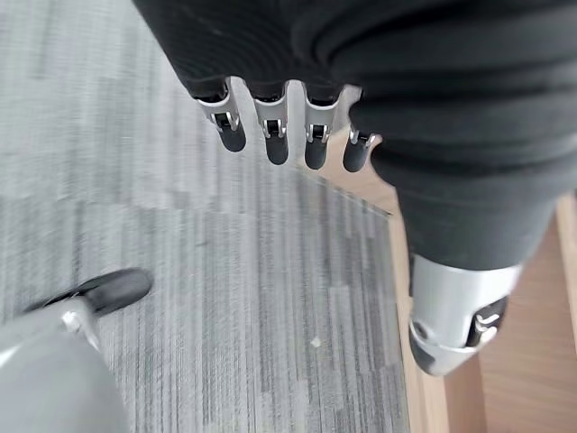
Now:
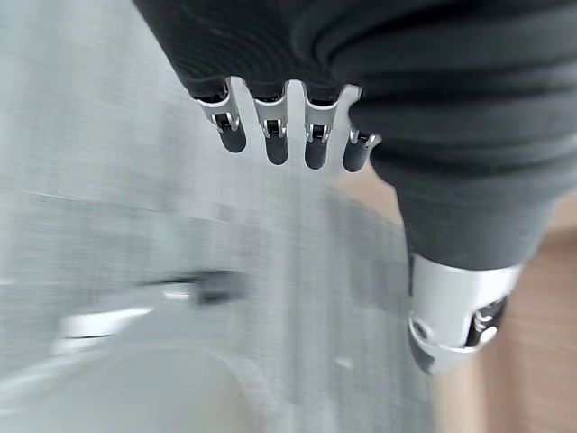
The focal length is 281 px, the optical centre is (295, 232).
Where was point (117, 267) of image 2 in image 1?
[56, 278]
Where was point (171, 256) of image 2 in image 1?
[121, 256]
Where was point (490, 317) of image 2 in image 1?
on the gripper
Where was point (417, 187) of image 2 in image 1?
on the gripper
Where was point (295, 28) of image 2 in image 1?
on the gripper
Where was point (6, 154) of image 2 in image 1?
out of view
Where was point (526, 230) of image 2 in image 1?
on the gripper
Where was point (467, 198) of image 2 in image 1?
on the gripper
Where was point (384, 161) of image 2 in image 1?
on the gripper
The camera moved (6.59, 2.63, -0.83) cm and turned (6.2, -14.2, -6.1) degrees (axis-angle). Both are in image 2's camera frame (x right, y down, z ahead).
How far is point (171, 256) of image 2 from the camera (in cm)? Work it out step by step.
Match in image 1: (121, 256)
Lens distortion: small
Corrected for the turn = (121, 256) rotated by (-6.2, 14.2, 6.1) degrees = (202, 269)
Shift in x = 202 - 171 = 31 px
Pixels from centre = 202 - 295 = -93 px
Depth = (focal length × move right - pixels from centre × move ahead) / shift = (281 × 6.59 - (-93) × (-0.83)) / 31 = (1851.79 - 77.19) / 31 = 1774.6 / 31 = 57.2 cm
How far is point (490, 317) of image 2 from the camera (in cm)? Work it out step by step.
Match in image 1: it moves with the camera, so can't triangulate
Depth by eye ≈ 7.1 cm
